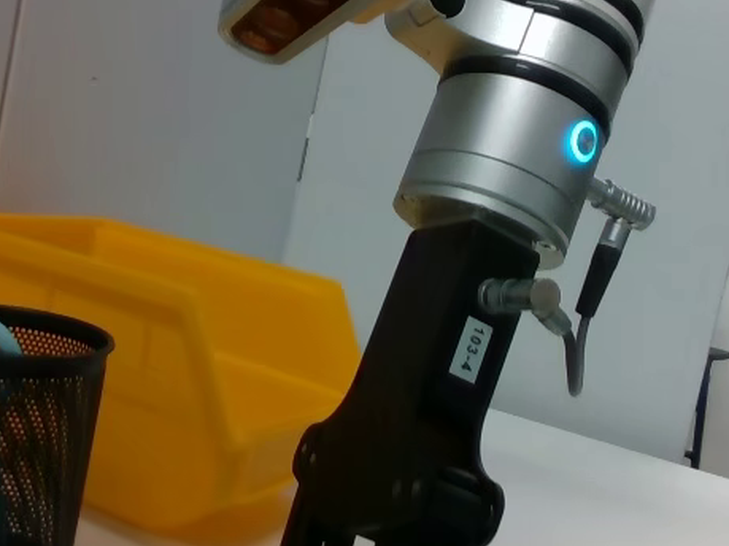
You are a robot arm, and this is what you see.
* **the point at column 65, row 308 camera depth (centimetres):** 47.2
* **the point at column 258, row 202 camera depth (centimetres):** 87.6
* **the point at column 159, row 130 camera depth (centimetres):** 71.4
